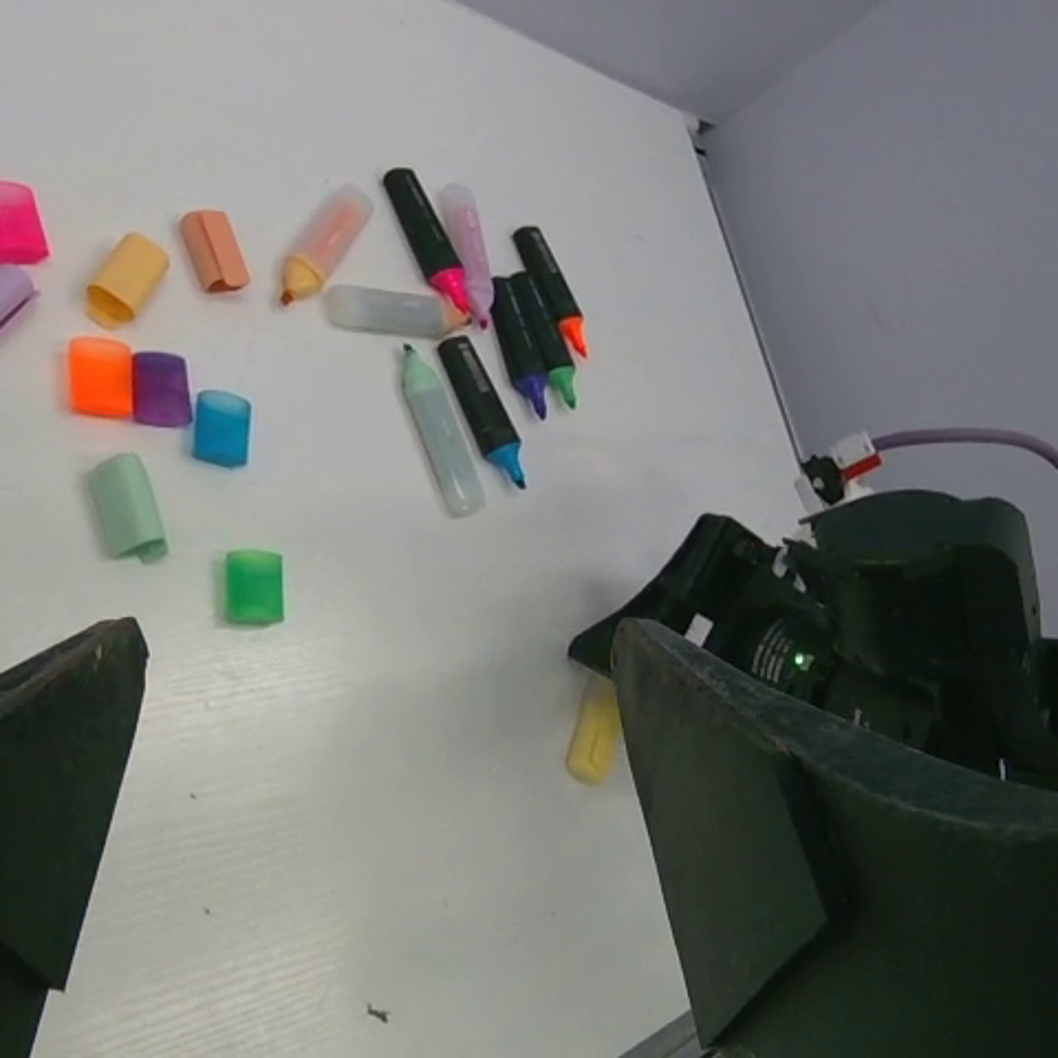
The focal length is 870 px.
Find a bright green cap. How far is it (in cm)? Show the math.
Location: (252, 571)
Opposite edges: (254, 549), (254, 624)
Size in the image = 624 − 549 = 75 px
Real size ≈ 3.3 cm
Depth = focal length × real size ÷ size in the image = 870 × 3.3 ÷ 75 = 38.3 cm
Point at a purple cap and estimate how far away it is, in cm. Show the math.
Location: (157, 373)
Opposite edges: (162, 353), (162, 424)
Size in the image = 424 − 353 = 71 px
Real size ≈ 3.2 cm
Depth = focal length × real size ÷ size in the image = 870 × 3.2 ÷ 71 = 39.2 cm
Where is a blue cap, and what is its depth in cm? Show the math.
Location: (221, 413)
Opposite edges: (219, 463), (224, 391)
Size in the image = √((224 − 219)² + (463 − 391)²) = 72 px
Real size ≈ 3.4 cm
Depth = focal length × real size ÷ size in the image = 870 × 3.4 ÷ 72 = 41.1 cm
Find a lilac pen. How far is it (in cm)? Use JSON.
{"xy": [457, 199], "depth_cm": 55.6}
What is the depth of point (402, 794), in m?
0.41
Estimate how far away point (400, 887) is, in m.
0.39
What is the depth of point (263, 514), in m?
0.41
